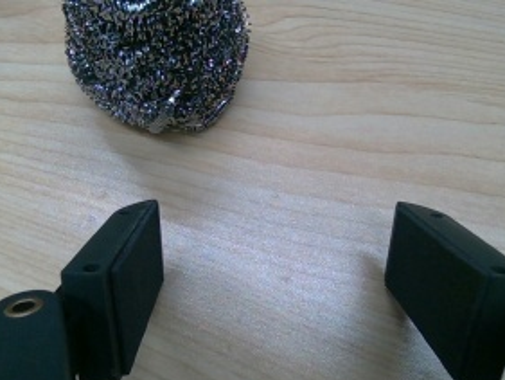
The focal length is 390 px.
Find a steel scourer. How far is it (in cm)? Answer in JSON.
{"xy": [155, 60], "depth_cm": 10.2}
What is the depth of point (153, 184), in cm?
12.3
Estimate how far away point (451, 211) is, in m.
0.121
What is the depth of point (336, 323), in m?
0.103
